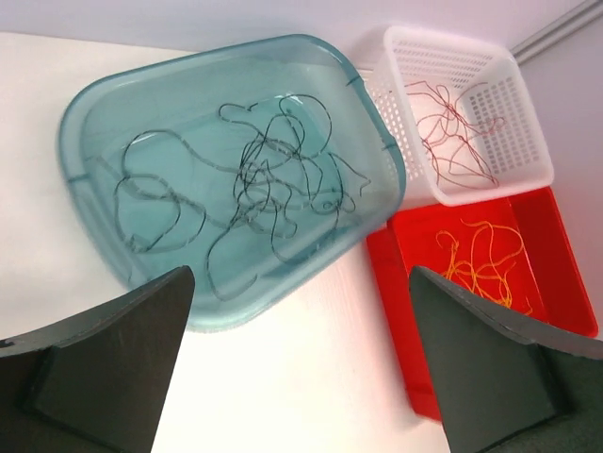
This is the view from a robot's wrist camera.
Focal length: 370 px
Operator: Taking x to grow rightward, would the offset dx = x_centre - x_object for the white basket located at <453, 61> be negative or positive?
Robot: Negative
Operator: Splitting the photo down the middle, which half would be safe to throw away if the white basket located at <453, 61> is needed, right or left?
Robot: Left
